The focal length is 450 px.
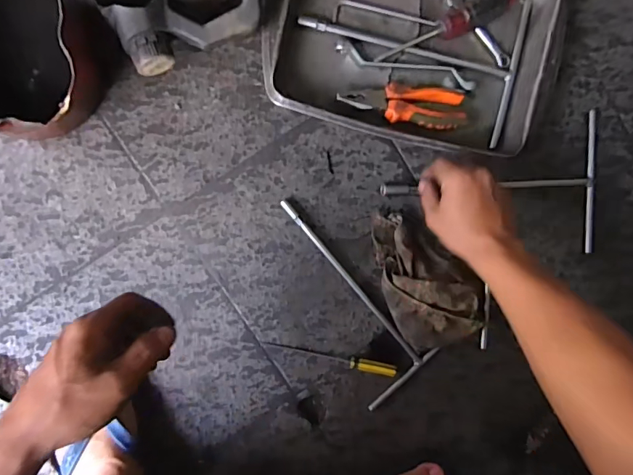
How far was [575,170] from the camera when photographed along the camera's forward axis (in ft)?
2.095

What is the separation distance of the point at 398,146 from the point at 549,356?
1.113ft

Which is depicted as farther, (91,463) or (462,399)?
(462,399)

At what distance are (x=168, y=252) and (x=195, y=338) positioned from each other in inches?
4.63

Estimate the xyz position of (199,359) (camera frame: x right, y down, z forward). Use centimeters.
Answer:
(-15.5, 16.3, 57.7)

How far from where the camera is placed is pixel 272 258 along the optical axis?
589 mm

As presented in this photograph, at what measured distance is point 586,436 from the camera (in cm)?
33.3

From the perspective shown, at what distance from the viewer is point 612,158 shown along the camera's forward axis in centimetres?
64.3

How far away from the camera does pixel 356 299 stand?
60.2cm

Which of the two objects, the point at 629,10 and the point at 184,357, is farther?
the point at 629,10

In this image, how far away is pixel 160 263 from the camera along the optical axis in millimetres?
569

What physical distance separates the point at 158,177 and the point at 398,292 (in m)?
0.339

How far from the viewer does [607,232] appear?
2.092ft

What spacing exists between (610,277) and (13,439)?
708 mm

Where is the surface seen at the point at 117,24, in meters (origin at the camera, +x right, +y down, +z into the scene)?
(-0.208, -0.220, 0.481)

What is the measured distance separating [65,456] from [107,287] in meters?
0.206

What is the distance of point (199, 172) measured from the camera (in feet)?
1.880

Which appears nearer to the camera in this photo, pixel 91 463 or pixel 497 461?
pixel 91 463

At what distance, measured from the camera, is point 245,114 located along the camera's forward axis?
58.3 cm

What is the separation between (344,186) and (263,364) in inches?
10.35

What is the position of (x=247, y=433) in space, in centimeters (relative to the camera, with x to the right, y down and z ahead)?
(-9.4, 26.6, 58.2)
